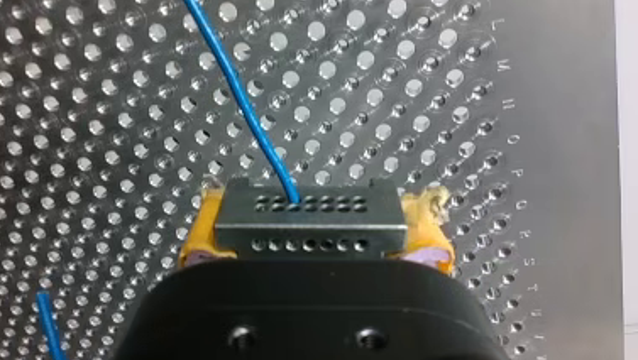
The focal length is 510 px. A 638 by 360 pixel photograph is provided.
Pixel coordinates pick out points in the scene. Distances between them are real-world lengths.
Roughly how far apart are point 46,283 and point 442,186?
0.931 ft

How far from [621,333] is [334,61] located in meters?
0.269

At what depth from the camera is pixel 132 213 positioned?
324mm

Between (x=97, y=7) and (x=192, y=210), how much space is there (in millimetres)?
127

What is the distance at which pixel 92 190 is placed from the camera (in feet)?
1.043

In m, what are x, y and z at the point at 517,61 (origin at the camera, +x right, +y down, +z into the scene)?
(0.104, -0.062, 0.270)

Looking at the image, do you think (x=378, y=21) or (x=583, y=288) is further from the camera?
(x=583, y=288)

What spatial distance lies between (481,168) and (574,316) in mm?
134

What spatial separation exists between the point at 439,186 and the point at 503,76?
7.5 cm

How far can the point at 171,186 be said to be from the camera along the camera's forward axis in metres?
0.314

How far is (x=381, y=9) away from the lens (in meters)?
0.267

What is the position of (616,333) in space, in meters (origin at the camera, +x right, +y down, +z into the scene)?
(0.202, 0.105, 0.349)

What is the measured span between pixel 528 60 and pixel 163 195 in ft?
0.733

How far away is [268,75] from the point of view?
0.942ft

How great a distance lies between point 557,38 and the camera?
262 mm

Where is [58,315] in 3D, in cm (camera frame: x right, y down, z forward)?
(-19.3, 10.0, 37.6)

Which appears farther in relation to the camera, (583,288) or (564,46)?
(583,288)

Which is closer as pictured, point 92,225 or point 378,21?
point 378,21

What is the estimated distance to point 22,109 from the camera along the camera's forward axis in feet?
0.980

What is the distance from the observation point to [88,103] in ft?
0.951

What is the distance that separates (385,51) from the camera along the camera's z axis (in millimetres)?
277
